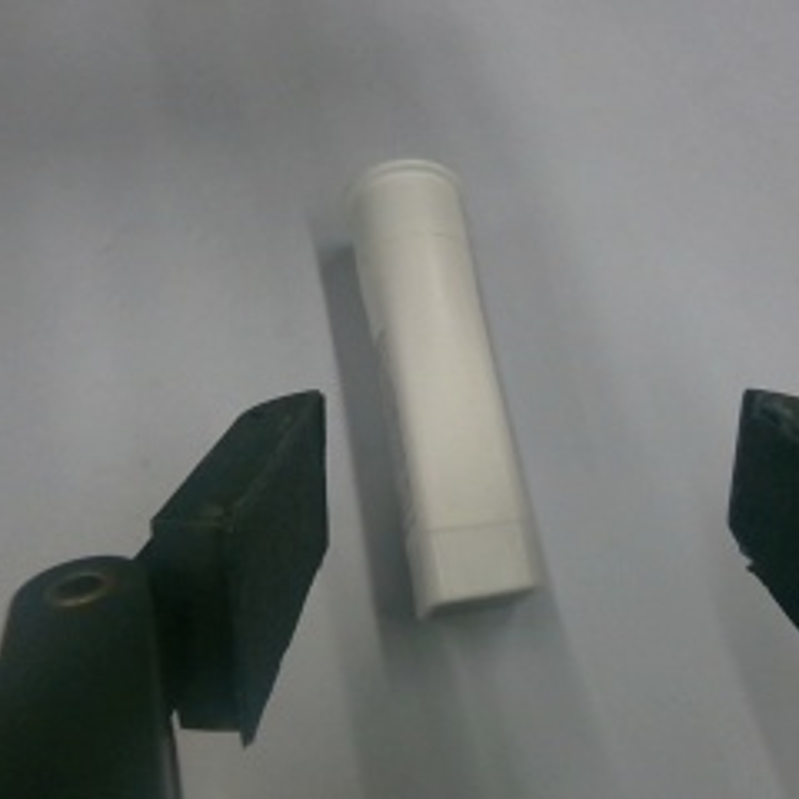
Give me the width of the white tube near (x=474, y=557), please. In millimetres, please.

Around 21mm, I'd say.

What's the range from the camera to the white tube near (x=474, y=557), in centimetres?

About 12.1cm.

